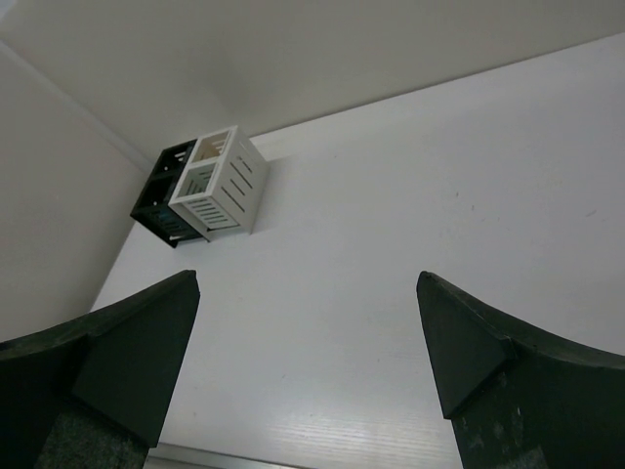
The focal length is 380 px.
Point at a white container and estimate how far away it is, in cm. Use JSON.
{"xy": [218, 191], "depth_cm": 69.7}
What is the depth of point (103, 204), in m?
0.99
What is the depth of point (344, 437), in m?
0.47
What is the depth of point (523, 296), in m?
0.47
